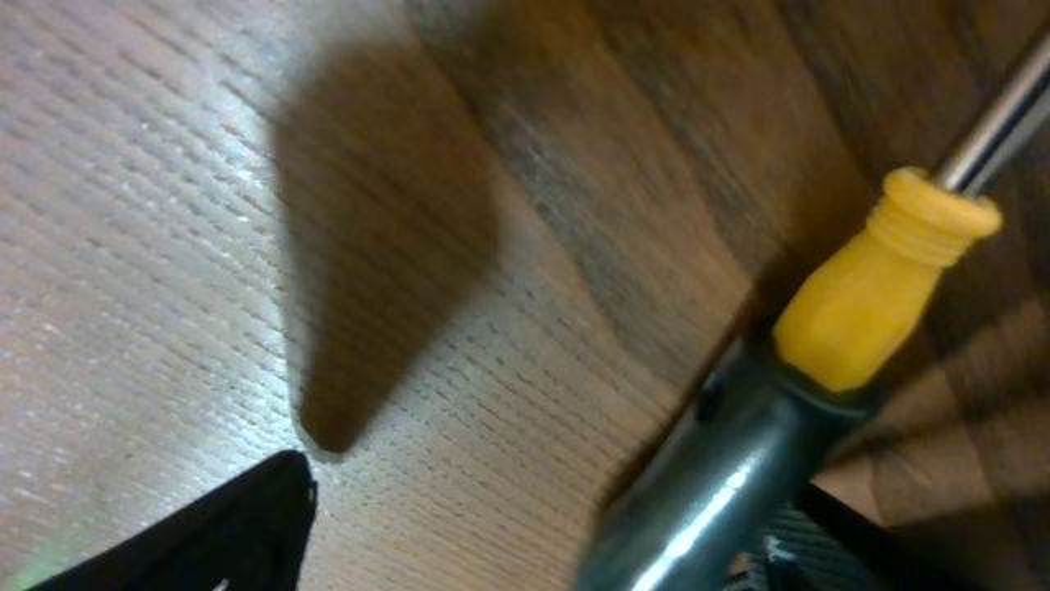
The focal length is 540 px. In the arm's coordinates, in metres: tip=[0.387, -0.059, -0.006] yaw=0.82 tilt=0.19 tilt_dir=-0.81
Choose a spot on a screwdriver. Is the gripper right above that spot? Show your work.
Screwdriver: pixel (785, 396)
Spot straight below the gripper: (524, 470)
Gap right in the picture ≈ 0.031 m
Gap up in the picture ≈ 0.037 m
Picture right, in the arm's axes = (cos(yaw), sin(yaw)) = (cos(0.82), sin(0.82)) = (0.682, 0.731)
Picture up, in the arm's axes = (-sin(yaw), cos(yaw)) = (-0.731, 0.682)
Move = gap right × picture right + gap up × picture up = 0.031 × (0.682, 0.731) + 0.037 × (-0.731, 0.682) = (-0.006, 0.048) m
New position = tip + move = (0.387, -0.059) + (-0.006, 0.048) = (0.381, -0.011) m
Length of the move = √((-0.006)² + 0.048²) = 0.048 m
Lined up (within 0.02 m)? 0.048 ≥ 0.02, so no
